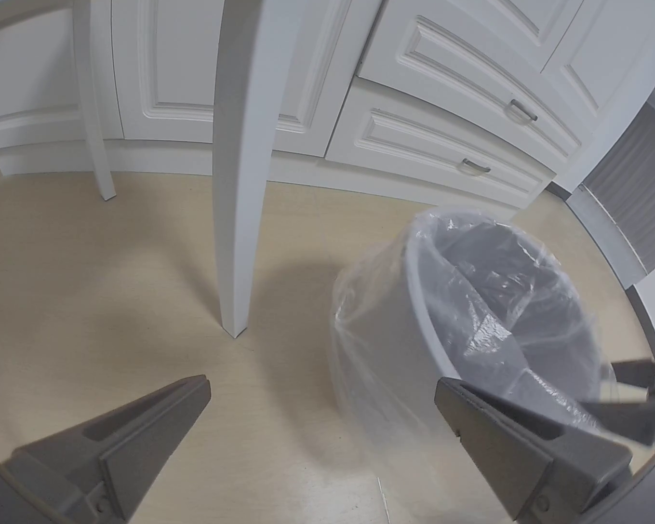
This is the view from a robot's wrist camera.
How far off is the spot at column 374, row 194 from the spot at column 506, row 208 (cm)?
53.5 centimetres
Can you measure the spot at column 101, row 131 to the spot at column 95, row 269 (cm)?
26.5 centimetres
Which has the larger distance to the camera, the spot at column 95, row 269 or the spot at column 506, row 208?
The spot at column 506, row 208
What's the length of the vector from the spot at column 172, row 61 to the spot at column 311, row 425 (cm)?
56.7 centimetres
